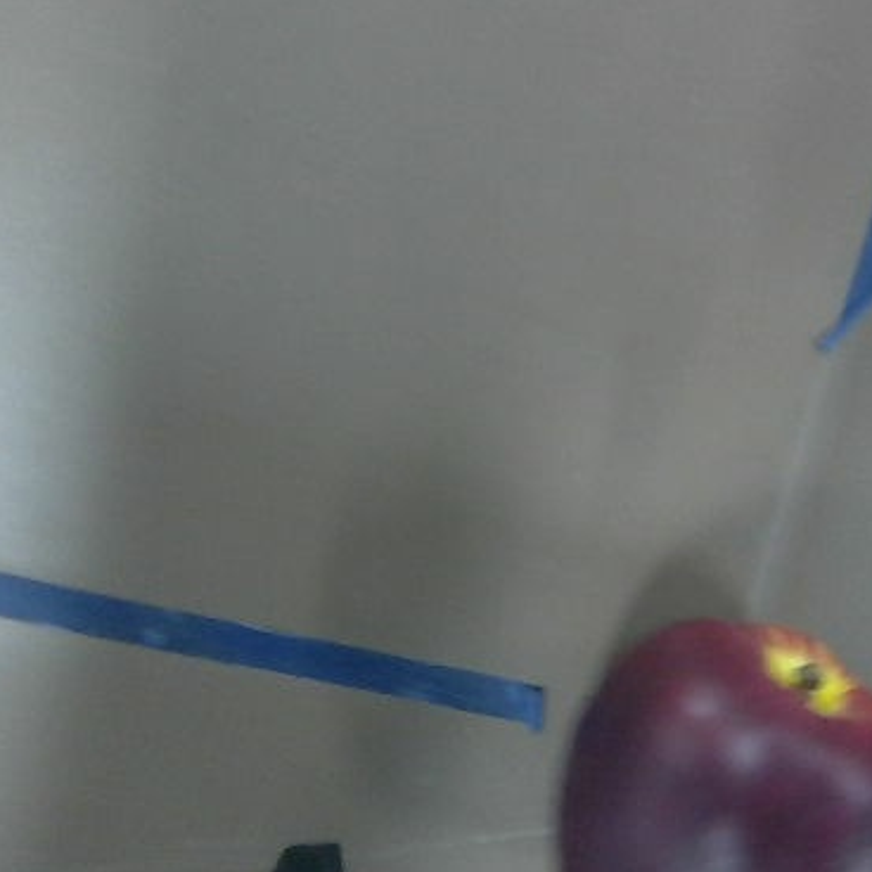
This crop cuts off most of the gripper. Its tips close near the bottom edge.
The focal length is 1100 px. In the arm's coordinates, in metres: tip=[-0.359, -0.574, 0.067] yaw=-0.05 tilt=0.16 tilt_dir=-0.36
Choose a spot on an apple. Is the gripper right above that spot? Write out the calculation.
Apple: at (747, 806)
Where the gripper would land: (586, 668)
Offset right in the picture ≈ 0.020 m
Offset up in the picture ≈ -0.009 m
Picture right, in the arm's axes = (cos(yaw), sin(yaw)) = (cos(-0.05), sin(-0.05)) = (0.999, -0.050)
Picture up, in the arm's axes = (-sin(yaw), cos(yaw)) = (0.050, 0.999)
Move = offset right * picture right + offset up * picture up = 0.020 * (0.999, -0.050) + (-0.009) * (0.050, 0.999) = (0.020, -0.010) m
Target = tip + move = (-0.359, -0.574) + (0.020, -0.010) = (-0.339, -0.584) m
Length of the move = sqrt(0.020^2 + (-0.010)^2) = 0.022 m
Lined up (within 0.02 m)? 0.022 >= 0.02, so no
